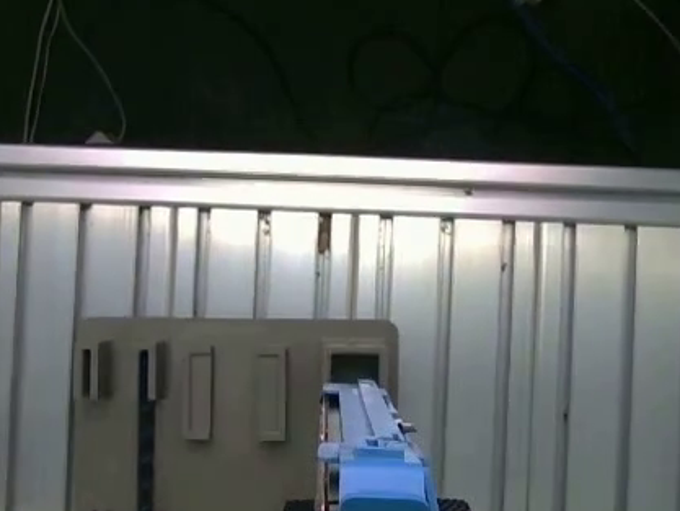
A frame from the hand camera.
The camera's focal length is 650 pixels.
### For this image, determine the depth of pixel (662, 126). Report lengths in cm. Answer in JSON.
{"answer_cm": 127.1}

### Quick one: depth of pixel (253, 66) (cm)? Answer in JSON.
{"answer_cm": 128.6}

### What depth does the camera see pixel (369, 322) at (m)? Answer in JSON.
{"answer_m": 0.415}

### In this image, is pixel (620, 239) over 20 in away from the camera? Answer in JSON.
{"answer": false}

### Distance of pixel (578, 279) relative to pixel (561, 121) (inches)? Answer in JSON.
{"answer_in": 36.7}

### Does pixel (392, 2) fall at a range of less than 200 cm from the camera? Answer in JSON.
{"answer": true}

